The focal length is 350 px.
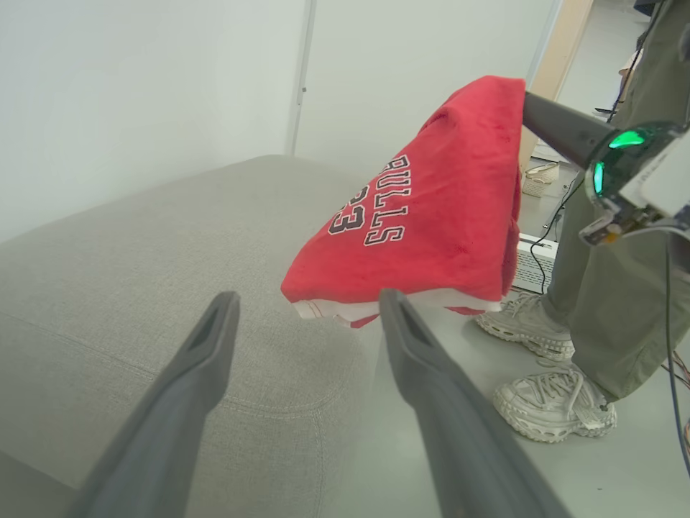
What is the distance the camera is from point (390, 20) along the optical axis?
1.258 meters

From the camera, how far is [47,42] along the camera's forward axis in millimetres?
540

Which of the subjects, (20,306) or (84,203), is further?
(84,203)

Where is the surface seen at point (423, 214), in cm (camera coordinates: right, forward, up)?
(3.6, 16.6, 2.1)

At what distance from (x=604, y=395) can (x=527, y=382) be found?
0.138 meters

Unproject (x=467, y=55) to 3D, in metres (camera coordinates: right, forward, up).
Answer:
(0.420, 1.256, 0.702)

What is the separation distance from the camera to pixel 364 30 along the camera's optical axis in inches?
50.56

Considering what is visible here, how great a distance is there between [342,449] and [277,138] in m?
1.294

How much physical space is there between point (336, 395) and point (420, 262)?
26.1 centimetres

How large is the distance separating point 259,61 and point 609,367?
4.013 feet

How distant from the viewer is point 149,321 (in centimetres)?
38.3

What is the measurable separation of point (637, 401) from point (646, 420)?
69mm

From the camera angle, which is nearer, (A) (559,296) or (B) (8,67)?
(B) (8,67)

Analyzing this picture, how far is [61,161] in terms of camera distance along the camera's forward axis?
639mm

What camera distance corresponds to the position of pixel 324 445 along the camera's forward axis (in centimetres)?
34.0

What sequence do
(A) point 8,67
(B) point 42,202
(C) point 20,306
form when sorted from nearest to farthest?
1. (C) point 20,306
2. (A) point 8,67
3. (B) point 42,202

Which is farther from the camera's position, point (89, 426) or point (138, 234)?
point (138, 234)

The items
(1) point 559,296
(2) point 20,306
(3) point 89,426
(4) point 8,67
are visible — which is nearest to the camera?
(3) point 89,426

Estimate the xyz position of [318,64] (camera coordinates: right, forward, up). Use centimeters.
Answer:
(-9.9, 135.6, 74.2)

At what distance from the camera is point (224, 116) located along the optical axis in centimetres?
105.6

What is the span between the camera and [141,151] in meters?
0.809

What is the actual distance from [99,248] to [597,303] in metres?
0.871

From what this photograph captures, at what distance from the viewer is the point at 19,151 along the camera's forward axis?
0.556 m
